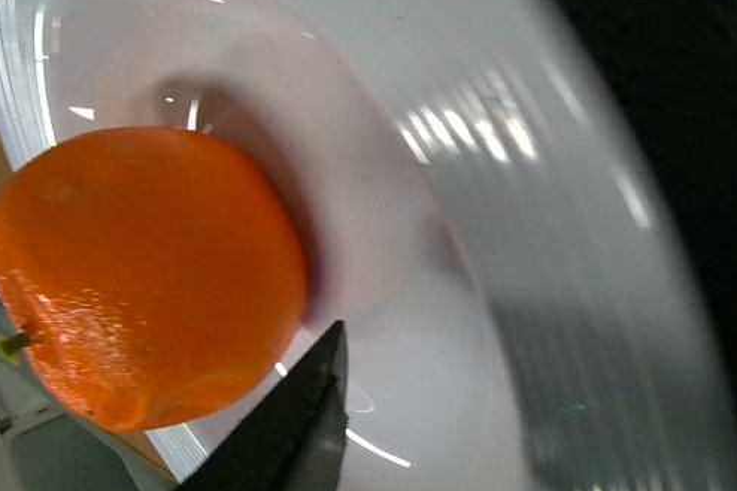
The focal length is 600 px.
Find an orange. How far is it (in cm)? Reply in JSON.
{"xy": [140, 248], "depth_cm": 12.2}
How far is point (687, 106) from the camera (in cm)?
7.9
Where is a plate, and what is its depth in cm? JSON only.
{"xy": [306, 0], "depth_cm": 7.3}
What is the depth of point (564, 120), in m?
0.06
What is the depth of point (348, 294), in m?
0.14
